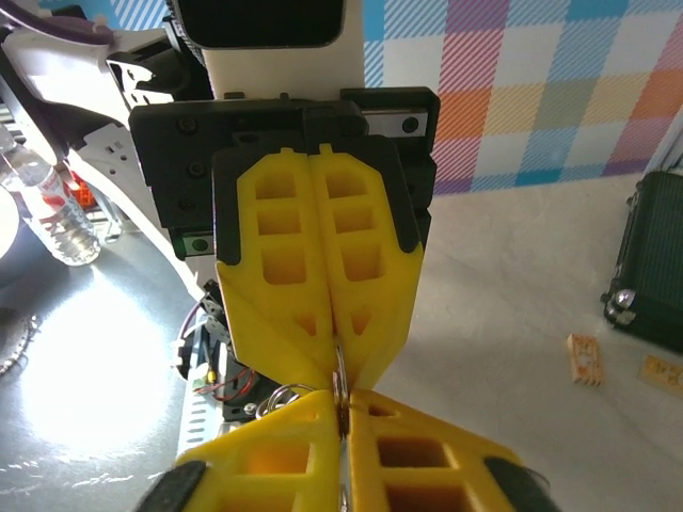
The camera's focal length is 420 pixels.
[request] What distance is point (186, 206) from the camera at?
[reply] About 144 millimeters from the camera.
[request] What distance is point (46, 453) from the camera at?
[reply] About 473 millimeters from the camera.
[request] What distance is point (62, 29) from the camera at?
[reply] About 296 millimeters from the camera.
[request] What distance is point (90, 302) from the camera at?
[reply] About 620 millimeters from the camera.
